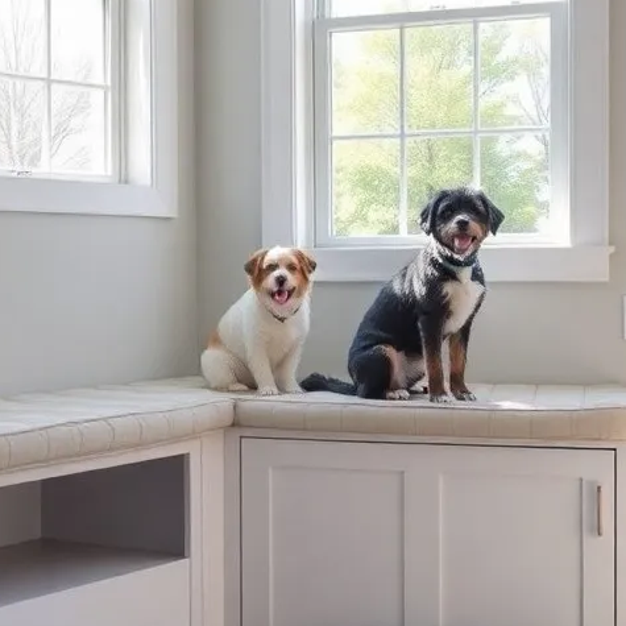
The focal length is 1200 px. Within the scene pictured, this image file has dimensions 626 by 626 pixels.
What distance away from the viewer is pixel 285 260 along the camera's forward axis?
10.0ft

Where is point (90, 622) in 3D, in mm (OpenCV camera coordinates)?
(-485, 673, 2610)

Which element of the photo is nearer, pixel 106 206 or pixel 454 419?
pixel 454 419

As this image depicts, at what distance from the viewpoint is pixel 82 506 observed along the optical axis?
10.1ft

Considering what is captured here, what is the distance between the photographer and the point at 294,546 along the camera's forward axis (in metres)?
2.89

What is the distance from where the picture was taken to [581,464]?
8.88 ft

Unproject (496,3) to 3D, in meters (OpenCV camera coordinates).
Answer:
(0.52, -0.88, 3.38)

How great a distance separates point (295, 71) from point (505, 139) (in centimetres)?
64

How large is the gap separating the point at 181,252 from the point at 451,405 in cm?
113

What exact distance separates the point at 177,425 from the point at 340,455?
0.40 meters

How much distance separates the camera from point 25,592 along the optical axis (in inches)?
101

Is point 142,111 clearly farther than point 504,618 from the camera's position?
Yes

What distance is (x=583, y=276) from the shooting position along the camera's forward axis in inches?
126

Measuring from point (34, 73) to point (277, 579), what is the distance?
150 cm

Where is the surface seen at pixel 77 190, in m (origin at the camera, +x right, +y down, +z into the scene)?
(-0.64, -0.33, 3.23)

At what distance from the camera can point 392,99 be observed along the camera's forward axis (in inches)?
137

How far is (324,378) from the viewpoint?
3183mm

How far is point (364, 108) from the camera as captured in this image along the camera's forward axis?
3.51 meters

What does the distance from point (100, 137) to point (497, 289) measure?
121 cm

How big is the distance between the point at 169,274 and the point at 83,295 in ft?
1.12
